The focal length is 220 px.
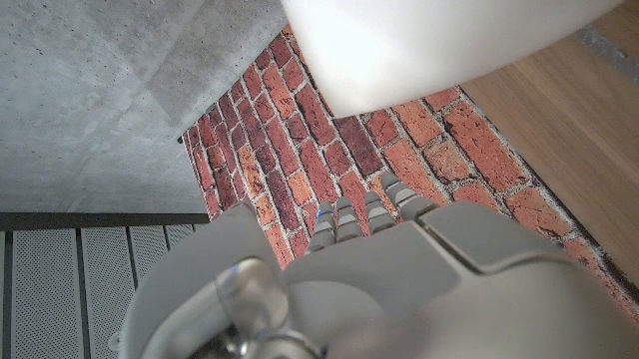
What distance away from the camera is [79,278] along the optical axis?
0.977 metres

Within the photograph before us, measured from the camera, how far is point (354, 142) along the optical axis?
0.581m

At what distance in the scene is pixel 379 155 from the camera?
54.7cm

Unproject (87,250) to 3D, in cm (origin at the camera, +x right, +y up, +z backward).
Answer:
(-106.8, -28.6, -104.7)

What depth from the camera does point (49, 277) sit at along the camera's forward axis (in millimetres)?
908

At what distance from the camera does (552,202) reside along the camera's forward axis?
395mm

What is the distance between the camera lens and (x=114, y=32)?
2.010ft

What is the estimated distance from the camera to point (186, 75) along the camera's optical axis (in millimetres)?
796

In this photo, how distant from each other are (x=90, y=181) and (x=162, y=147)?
337mm

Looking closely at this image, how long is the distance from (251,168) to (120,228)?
0.997 meters

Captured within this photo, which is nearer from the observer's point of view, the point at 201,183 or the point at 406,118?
the point at 406,118

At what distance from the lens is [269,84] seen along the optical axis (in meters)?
0.736

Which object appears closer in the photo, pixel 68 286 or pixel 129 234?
pixel 68 286

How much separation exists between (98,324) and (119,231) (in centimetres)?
42.0

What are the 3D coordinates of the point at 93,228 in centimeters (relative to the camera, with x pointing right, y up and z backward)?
(-110.4, -20.2, -111.1)

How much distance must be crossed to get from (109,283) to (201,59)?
3.424 ft

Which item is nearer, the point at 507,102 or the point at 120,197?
the point at 507,102

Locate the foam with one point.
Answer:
(428, 40)
